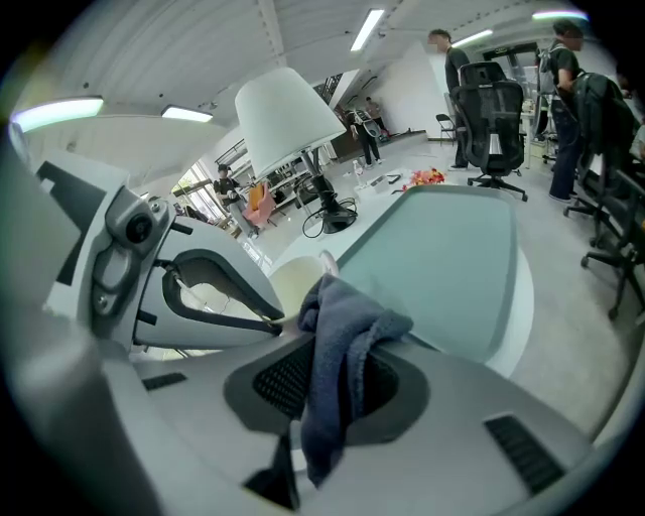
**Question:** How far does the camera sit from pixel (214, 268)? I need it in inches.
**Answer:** Maybe 4.0 inches.

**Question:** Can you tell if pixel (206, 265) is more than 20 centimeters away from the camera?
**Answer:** no

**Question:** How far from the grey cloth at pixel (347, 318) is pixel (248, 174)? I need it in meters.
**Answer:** Around 4.118 meters.

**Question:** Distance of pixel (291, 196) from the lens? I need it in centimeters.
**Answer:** 349.2 centimeters from the camera.

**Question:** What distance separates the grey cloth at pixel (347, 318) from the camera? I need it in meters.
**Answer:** Around 0.087 meters.

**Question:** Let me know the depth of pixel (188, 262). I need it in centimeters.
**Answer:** Roughly 8.6 centimeters.

